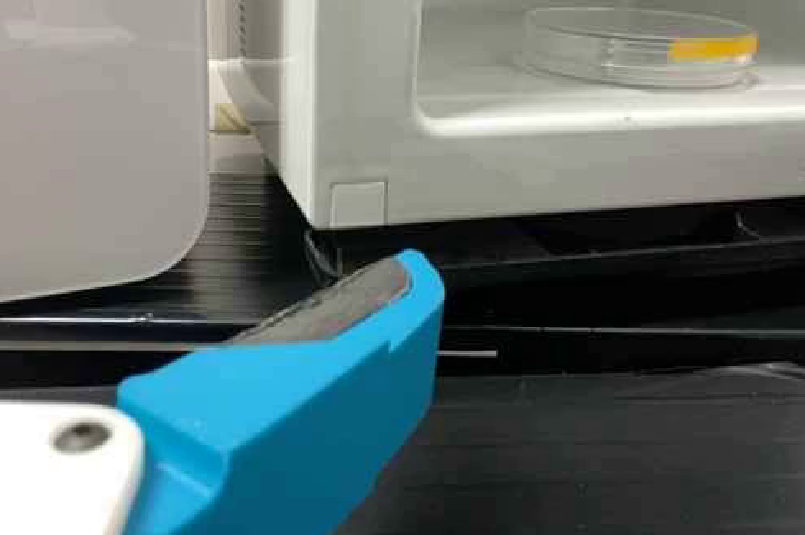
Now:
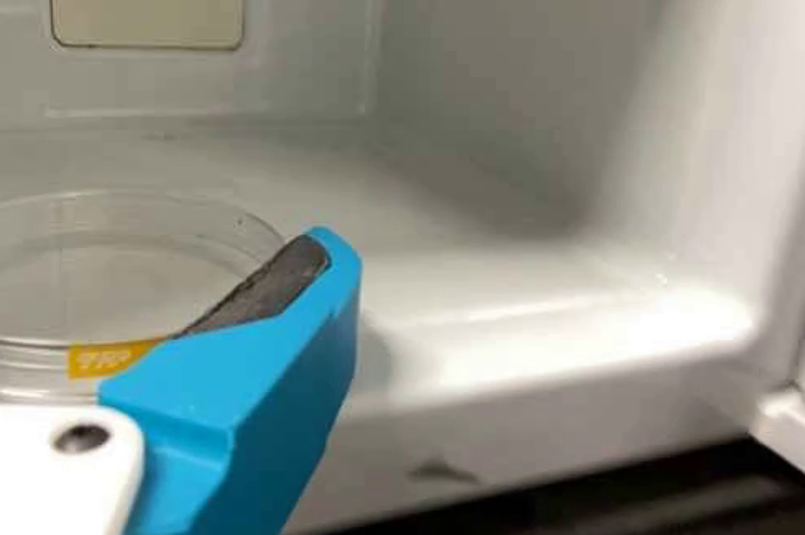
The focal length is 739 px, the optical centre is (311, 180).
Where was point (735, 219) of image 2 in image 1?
out of view
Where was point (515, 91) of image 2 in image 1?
out of view
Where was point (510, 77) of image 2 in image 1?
out of view
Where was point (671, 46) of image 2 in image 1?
out of view
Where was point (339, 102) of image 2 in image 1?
out of view
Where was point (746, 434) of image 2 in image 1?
out of view
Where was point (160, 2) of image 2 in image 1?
out of view
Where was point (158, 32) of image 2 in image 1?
out of view
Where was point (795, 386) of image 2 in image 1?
out of view
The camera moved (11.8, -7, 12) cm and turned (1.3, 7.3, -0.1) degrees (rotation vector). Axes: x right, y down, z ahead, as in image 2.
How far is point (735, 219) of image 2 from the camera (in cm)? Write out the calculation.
Match in image 1: out of view, so can't triangulate
Depth by eye ≈ 20.0 cm
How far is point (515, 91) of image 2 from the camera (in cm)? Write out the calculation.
Match in image 1: out of view, so can't triangulate
Depth by eye ≈ 29.3 cm
